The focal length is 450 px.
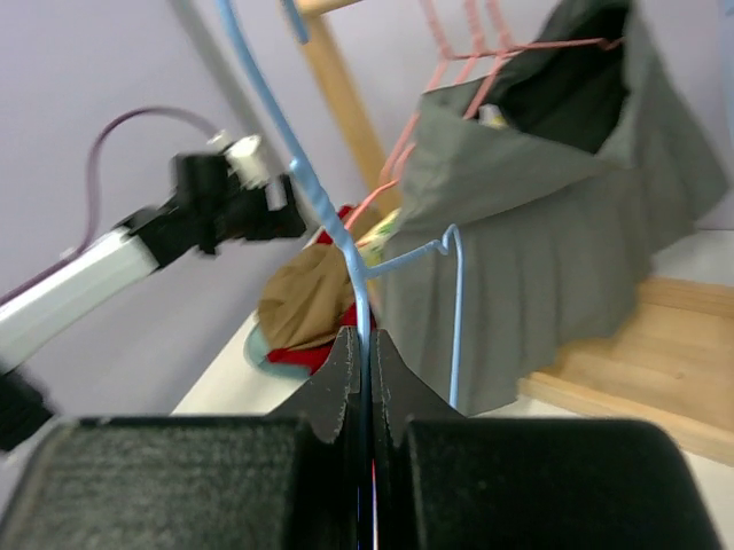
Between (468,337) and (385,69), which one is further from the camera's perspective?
(385,69)

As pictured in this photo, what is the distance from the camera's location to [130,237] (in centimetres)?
50.2

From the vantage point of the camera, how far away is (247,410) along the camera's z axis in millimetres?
854

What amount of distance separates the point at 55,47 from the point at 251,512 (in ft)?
3.236

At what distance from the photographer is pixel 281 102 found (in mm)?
1003

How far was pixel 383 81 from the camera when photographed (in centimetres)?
84.4

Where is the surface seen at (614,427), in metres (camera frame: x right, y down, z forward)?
(0.018, 0.011, 0.034)

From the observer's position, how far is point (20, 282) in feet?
2.455

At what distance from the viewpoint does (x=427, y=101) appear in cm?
39.7

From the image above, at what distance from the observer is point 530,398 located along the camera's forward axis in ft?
2.180

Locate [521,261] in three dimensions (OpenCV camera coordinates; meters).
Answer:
(0.166, -0.020, 0.497)

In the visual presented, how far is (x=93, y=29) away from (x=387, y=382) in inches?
38.74

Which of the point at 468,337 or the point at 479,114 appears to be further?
the point at 468,337

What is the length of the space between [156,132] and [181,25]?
23.3 centimetres

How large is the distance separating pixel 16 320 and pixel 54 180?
438mm

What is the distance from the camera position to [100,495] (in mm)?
31

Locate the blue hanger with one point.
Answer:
(457, 322)

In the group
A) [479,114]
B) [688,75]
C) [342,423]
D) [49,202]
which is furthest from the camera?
[49,202]
